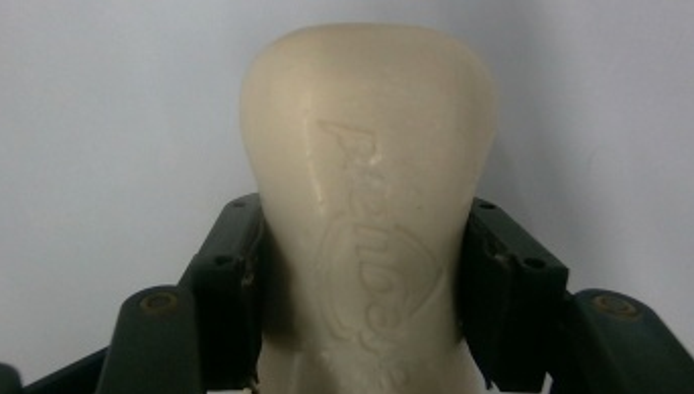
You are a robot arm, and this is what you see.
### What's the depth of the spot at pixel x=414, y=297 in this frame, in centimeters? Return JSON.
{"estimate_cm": 7.1}

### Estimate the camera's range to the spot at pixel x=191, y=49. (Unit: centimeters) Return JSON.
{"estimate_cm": 14.9}

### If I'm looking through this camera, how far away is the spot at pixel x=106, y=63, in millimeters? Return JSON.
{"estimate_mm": 147}

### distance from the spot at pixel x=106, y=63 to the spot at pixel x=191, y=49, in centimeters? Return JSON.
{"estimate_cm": 3.0}

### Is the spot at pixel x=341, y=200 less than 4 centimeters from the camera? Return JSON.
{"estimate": false}

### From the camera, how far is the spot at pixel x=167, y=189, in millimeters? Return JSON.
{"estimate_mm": 154}

